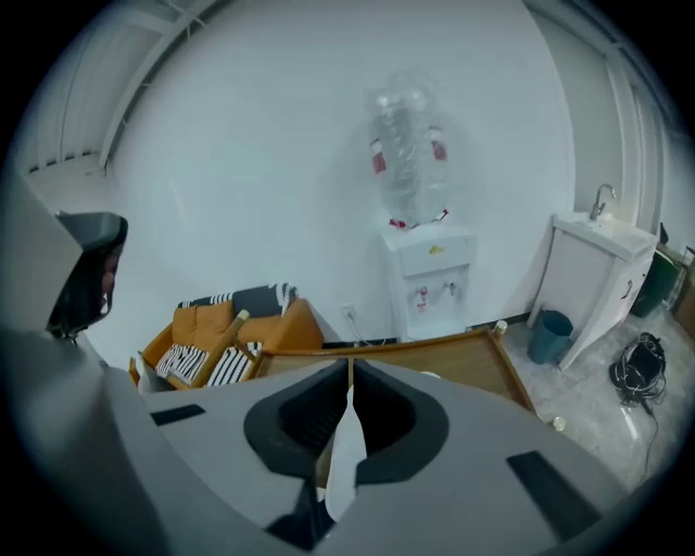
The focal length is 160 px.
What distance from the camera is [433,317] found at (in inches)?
24.94

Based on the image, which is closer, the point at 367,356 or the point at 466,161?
the point at 367,356

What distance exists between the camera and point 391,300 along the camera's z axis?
3.041 ft

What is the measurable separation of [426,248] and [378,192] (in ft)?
1.211

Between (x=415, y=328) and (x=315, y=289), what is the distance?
0.602 m

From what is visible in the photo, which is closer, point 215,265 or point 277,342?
point 277,342

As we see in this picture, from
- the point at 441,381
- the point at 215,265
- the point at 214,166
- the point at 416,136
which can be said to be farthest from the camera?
the point at 215,265

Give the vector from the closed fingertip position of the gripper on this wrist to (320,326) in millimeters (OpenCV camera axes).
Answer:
(-203, 280, 1027)

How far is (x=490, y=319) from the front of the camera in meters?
0.926

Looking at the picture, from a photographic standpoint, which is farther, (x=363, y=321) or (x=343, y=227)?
(x=363, y=321)

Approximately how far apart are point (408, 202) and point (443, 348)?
0.427 meters

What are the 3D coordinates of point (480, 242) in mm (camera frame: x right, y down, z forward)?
(668, -190, 703)

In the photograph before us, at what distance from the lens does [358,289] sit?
3.075 feet

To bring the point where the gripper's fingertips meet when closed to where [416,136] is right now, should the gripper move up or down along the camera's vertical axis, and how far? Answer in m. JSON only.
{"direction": "up", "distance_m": 0.455}

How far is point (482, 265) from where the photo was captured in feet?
2.487

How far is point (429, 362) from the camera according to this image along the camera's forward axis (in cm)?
32.2

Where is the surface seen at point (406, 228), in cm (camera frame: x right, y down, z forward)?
(19.5, -17.7, 53.9)

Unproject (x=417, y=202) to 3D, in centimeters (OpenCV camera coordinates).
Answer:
(21.0, -24.1, 46.4)

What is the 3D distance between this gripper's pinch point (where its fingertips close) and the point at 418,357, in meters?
0.311

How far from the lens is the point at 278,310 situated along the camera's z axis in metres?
0.948

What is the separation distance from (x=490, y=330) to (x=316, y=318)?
97.9 centimetres

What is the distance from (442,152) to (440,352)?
1.809 ft

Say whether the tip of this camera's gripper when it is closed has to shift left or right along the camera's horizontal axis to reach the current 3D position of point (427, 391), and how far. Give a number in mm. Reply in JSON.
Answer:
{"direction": "right", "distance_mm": 42}

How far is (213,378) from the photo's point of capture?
714mm

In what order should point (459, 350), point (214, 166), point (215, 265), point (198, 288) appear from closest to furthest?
1. point (459, 350)
2. point (214, 166)
3. point (215, 265)
4. point (198, 288)

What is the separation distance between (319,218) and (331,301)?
1.628ft

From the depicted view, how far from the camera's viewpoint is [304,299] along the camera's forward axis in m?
1.011
